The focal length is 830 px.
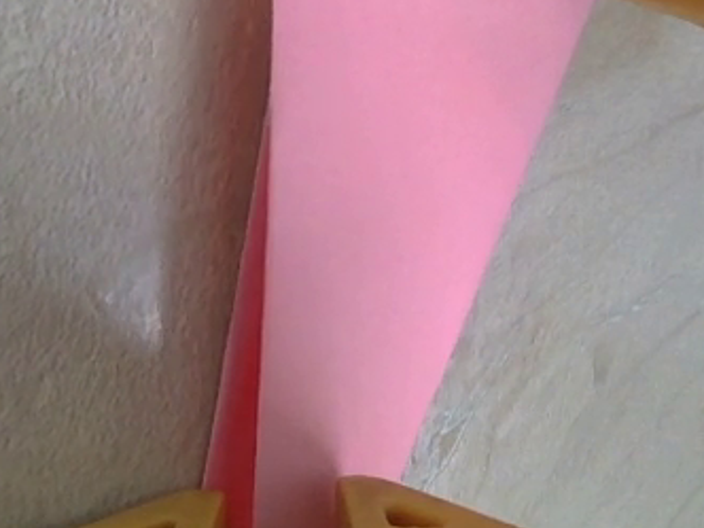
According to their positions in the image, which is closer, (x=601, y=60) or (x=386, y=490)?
(x=386, y=490)

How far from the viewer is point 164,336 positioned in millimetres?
85

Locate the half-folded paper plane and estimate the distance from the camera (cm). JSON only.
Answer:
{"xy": [391, 134], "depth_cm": 9.4}

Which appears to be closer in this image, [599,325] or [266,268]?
[266,268]

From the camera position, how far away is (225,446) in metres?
0.09

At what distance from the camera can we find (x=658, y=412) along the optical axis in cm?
17.7

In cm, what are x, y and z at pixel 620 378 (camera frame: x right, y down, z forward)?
(4.9, 2.1, 16.1)

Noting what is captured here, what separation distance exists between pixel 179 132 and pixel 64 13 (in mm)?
16

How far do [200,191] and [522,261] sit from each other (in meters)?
0.06

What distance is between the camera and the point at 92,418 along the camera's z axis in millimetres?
81

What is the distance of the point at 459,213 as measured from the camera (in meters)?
0.11

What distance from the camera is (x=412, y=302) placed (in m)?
0.10

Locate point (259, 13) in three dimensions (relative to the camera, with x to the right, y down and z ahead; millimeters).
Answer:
(-10, -26, 84)

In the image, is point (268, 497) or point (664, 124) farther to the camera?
point (664, 124)

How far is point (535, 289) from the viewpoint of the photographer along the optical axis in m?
0.13

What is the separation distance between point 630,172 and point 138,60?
0.10 m

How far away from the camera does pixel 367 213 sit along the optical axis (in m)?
0.09
